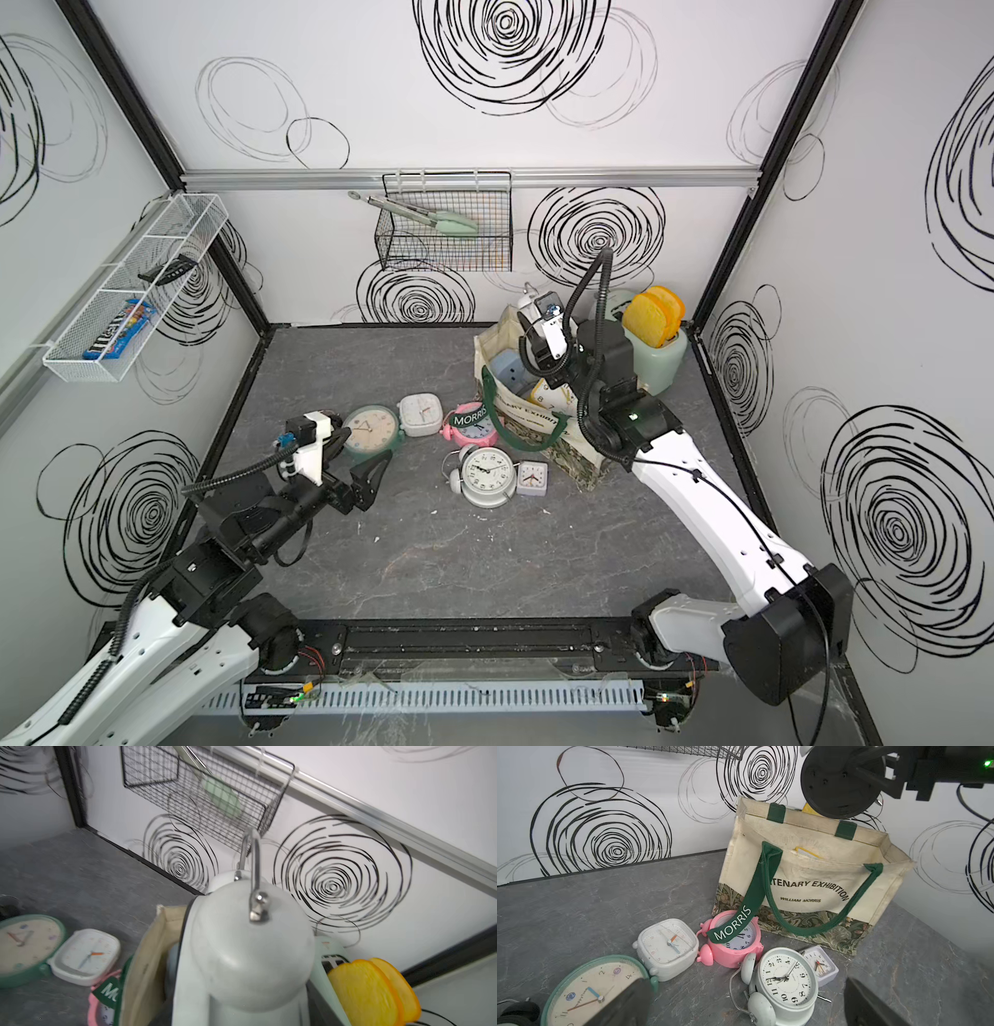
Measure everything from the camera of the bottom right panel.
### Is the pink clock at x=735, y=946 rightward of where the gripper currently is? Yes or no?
no

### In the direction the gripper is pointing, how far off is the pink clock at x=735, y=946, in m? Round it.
0.23 m

